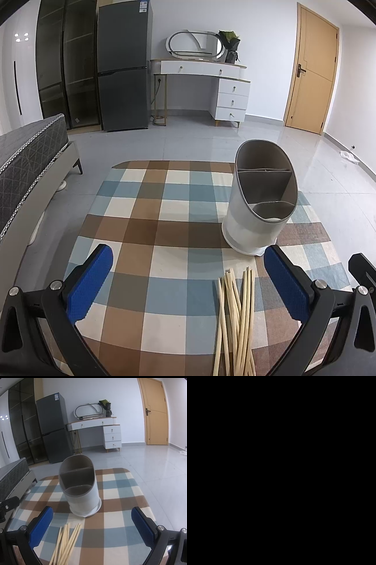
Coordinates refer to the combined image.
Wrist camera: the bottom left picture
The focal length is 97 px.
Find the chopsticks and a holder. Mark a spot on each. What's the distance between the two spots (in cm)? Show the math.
Chopsticks: pixel (65, 541), depth ≈ 23.4 cm
Holder: pixel (81, 486), depth ≈ 27.2 cm
Difference in the image plane ≈ 17.0 cm
Depth difference = 27.2 - 23.4 = 3.8 cm
Total distance = √(difference in the image plane² + depth difference²) = √(17.0² + 3.8²) = 17.4 cm
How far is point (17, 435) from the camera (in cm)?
150.8
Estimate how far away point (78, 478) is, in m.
0.299
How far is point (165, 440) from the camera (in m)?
2.147
